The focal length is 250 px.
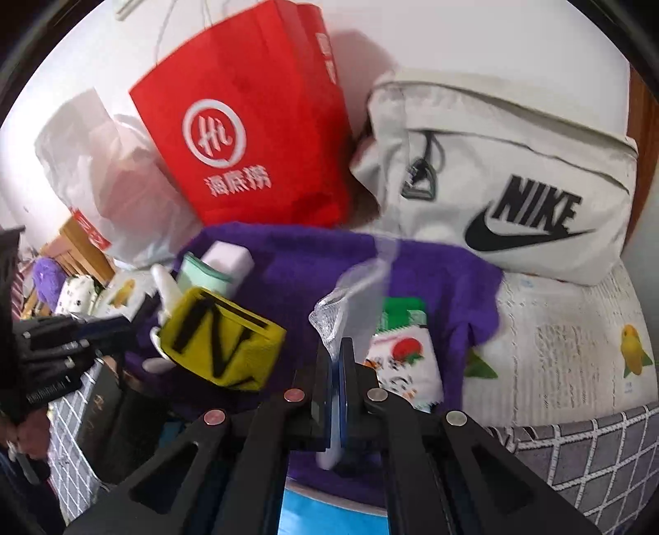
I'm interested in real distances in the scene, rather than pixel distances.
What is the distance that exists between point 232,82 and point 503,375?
0.348m

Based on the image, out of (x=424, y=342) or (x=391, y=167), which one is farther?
(x=391, y=167)

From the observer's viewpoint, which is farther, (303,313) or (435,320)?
(303,313)

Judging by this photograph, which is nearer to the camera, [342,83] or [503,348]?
[503,348]

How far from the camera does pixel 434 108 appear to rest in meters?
0.168

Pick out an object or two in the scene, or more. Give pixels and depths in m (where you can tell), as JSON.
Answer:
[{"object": "grey Nike bag", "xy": [515, 177], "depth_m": 0.157}, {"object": "white mesh drawstring bag", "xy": [350, 305]}, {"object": "green-and-white snack packet", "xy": [402, 362], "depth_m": 0.170}]

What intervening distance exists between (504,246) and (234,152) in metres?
0.285

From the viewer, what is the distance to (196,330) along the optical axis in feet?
0.647

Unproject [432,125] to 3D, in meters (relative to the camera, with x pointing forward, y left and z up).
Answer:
(0.176, -0.083, 0.132)

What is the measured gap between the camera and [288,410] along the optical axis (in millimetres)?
69

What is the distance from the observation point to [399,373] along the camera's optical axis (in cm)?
16.5

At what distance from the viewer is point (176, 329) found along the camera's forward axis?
0.615ft

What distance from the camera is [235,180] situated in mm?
265

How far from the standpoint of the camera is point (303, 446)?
64mm

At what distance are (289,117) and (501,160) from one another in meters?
0.189

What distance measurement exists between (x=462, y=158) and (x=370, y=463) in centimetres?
24.0

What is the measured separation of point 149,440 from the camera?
0.159m

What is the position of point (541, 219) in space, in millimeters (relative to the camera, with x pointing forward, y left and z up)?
(161, -179, 52)
